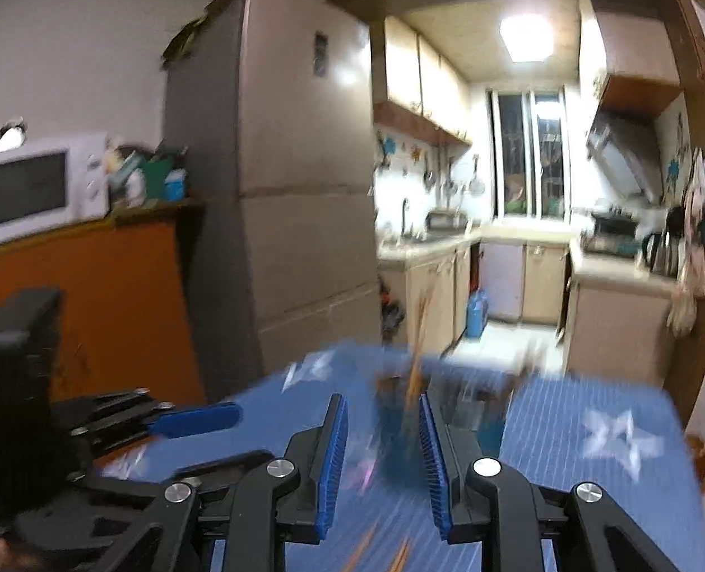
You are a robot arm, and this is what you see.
- I want to know how far the surface at (643, 147) is from the camera. (in cm)
= 130
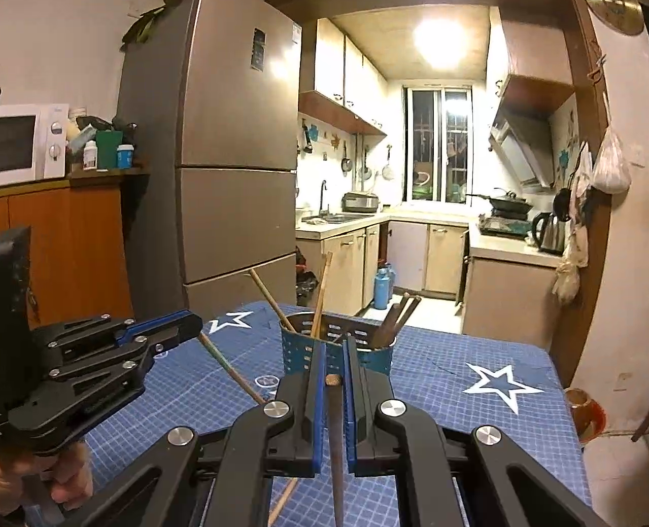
- I want to know how far the surface at (424, 291) is from the camera. (in cm)
= 296
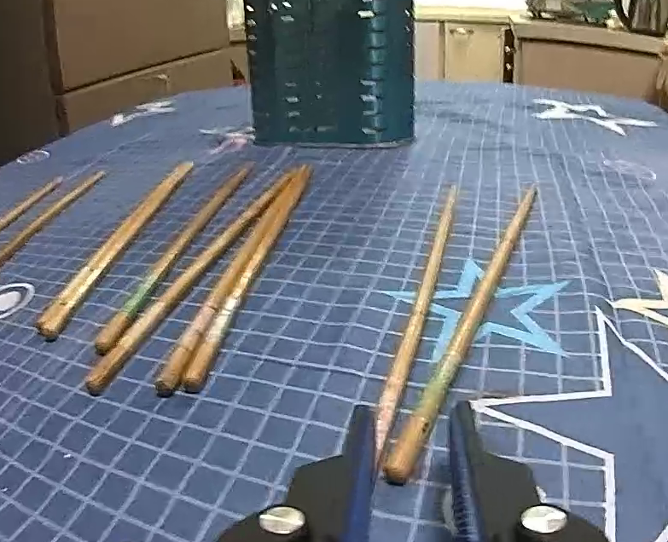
- I want to know how far the surface at (561, 371) is from the camera. (in cm)
= 16
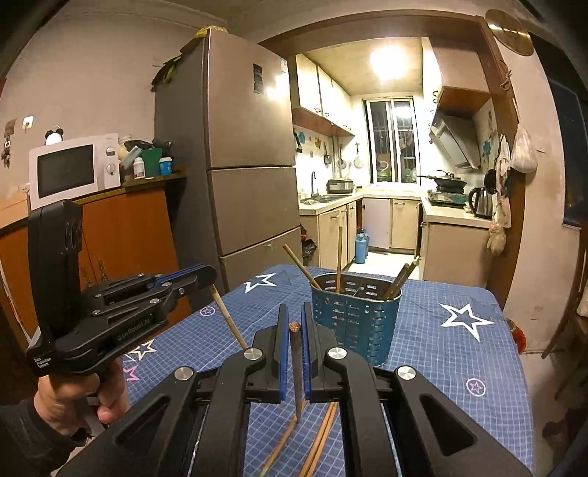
- I want to know how far the surface at (154, 323) is from the camera. (in cm)
= 12
